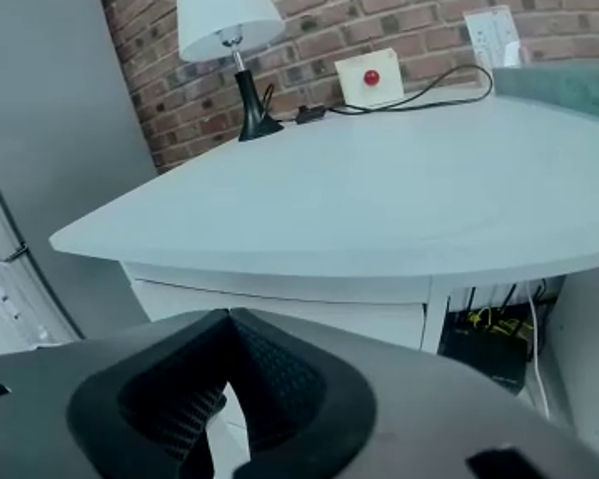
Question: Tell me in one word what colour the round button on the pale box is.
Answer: Red

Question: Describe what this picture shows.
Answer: A black gripper is in front of a white desk with a lamp, a cable and a pale box with a red button on it, against a brick wall.

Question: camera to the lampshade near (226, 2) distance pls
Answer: ~26.8 centimeters

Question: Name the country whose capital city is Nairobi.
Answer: Kenya

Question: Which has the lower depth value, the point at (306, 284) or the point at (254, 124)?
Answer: the point at (306, 284)

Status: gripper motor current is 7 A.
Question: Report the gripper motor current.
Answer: The gripper motor current is 7 A.

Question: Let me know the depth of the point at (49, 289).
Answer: ~39.4 centimeters

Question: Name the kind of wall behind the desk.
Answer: It is a brick wall.

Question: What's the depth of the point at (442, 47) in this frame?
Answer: ~45.6 centimeters

